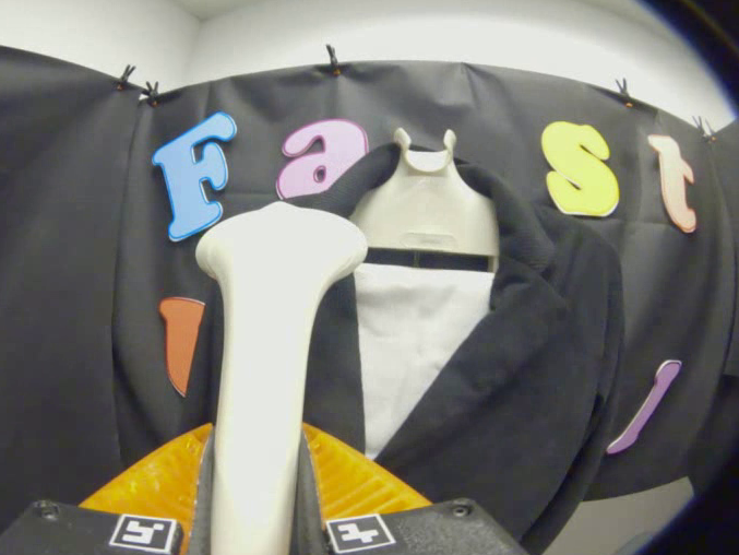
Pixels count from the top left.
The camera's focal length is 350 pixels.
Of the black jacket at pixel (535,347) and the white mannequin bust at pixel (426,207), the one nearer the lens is the black jacket.
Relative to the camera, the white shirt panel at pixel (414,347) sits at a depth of 0.275 m.
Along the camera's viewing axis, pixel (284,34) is 1.265 m out.
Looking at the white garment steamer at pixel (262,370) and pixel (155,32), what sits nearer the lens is the white garment steamer at pixel (262,370).
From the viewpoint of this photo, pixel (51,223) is 0.546 m away.
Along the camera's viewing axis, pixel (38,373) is 0.490 m out.
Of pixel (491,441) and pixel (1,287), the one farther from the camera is pixel (1,287).
